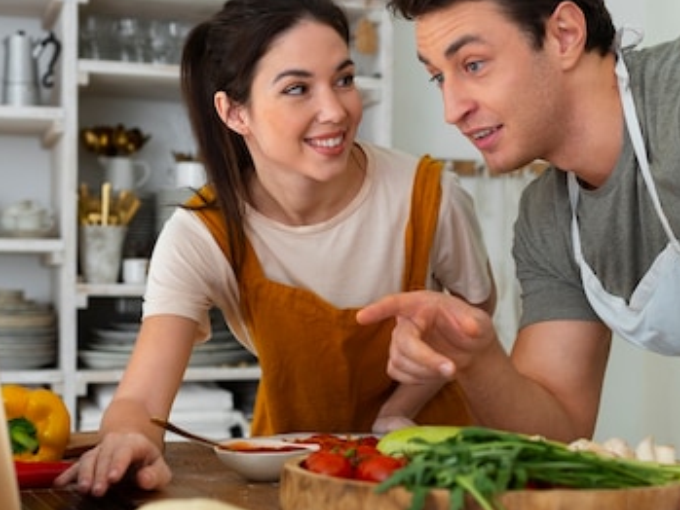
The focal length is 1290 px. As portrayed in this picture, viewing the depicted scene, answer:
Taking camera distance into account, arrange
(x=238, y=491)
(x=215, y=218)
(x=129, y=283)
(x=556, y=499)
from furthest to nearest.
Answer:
(x=129, y=283), (x=215, y=218), (x=238, y=491), (x=556, y=499)

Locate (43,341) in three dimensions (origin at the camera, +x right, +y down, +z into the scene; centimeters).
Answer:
(-87, 26, 386)

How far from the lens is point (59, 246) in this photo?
382 centimetres

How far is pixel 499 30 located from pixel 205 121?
793 mm

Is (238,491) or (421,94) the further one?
(421,94)

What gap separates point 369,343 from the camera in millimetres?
2379

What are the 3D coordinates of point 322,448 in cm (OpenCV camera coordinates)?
(-2, 25, 164)

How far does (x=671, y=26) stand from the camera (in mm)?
4451

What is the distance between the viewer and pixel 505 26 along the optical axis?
1918 mm

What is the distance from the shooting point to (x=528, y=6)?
1.92 metres

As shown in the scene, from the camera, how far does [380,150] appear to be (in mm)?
2560

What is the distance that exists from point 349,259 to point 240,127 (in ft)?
1.06

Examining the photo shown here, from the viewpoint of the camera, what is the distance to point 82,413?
3.84 meters

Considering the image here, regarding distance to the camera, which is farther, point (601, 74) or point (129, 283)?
point (129, 283)

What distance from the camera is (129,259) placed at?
3.93 m

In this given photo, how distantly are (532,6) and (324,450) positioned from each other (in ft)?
2.62

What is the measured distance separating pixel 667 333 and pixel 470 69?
494 mm

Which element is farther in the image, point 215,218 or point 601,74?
point 215,218

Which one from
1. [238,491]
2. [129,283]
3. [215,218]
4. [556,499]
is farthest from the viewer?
[129,283]

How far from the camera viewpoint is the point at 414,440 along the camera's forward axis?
1.44m

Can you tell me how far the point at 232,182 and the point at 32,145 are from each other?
196 centimetres

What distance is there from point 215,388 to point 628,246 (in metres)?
2.25

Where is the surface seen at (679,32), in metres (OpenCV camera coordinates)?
(1.16, -0.76, 4.38)
